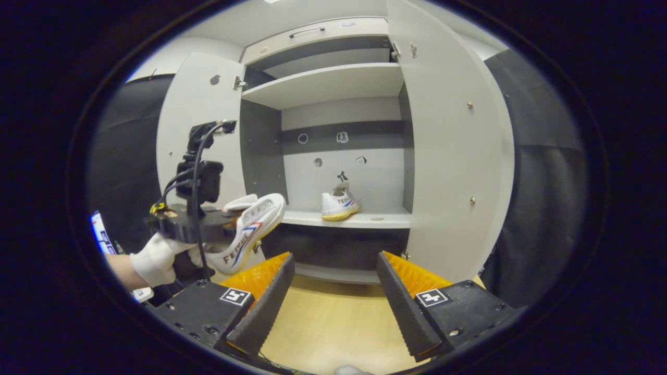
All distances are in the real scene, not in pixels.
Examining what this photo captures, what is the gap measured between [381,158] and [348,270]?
1.472 ft

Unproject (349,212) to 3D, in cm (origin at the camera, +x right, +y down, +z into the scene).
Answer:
(3.8, 6.1, 41.8)

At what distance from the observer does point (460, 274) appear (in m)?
0.117

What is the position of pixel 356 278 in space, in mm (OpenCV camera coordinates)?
(62, 293, 426)

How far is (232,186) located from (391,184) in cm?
53.3

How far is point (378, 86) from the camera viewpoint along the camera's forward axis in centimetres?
41.8

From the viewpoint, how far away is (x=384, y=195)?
61.5 centimetres

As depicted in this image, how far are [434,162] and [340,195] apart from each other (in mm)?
254

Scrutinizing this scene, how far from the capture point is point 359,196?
64.0 centimetres

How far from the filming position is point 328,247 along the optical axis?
0.617m

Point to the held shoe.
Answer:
(250,224)

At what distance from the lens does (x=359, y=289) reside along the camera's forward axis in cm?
50.1

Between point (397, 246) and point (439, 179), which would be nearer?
point (439, 179)

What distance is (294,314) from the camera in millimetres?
377

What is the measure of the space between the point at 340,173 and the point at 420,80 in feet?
1.561

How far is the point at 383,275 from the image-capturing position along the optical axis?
0.119m

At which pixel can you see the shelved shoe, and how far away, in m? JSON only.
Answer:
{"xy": [338, 204], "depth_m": 0.402}

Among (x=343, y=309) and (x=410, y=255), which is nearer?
(x=410, y=255)

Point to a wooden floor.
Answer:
[328, 323]

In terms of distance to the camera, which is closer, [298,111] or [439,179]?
[439,179]
